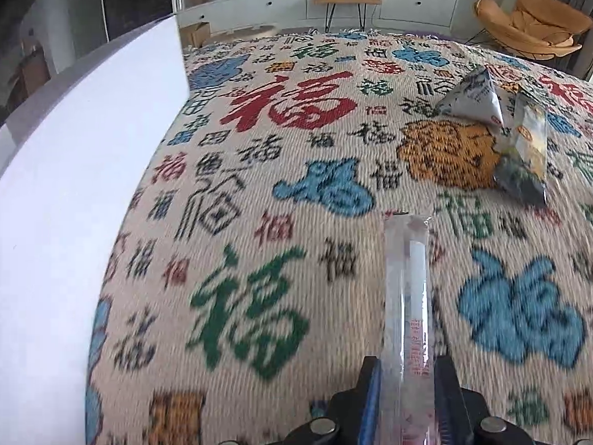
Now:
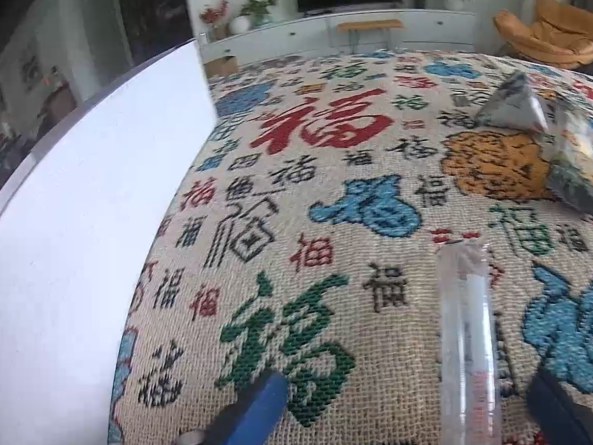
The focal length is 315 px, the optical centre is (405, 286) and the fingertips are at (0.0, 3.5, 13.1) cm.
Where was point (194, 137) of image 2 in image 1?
[168, 111]
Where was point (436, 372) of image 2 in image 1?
[379, 336]
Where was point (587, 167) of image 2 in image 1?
[536, 162]
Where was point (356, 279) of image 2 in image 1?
[313, 253]
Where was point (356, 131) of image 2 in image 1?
[321, 114]
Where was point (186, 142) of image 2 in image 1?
[161, 117]
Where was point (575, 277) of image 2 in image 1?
[512, 261]
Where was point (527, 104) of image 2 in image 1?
[486, 98]
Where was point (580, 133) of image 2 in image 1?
[535, 128]
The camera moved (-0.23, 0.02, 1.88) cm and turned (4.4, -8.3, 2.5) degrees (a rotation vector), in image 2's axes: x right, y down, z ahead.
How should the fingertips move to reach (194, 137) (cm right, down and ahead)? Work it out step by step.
Same point in image 1: (168, 111)
Lens distortion: too large to triangulate
Depth by eye ≈ 20.9 cm
Right of the camera ≈ -18.7 cm
Down from the camera ≈ -13.2 cm
Offset = (right, down, depth) - fingertips = (-18.7, -13.2, 20.9) - (0.0, 3.5, 13.1) = (-18.7, -16.7, 7.8) cm
Would the fingertips close on that exact spot? no
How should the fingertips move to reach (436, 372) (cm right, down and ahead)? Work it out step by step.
Same point in image 1: (379, 336)
Lens distortion: too large to triangulate
Depth by eye ≈ 11.8 cm
Right of the camera = (x - centre x) × depth / focal length = (436 - 405) × 11.8 / 315 = 1.2 cm
Down from the camera = (y - centre y) × depth / focal length = (372 - 286) × 11.8 / 315 = 3.2 cm
Offset = (right, down, depth) - fingertips = (1.2, 3.2, 11.8) - (0.0, 3.5, 13.1) = (1.2, -0.3, -1.3) cm
Would the fingertips close on that exact spot? yes
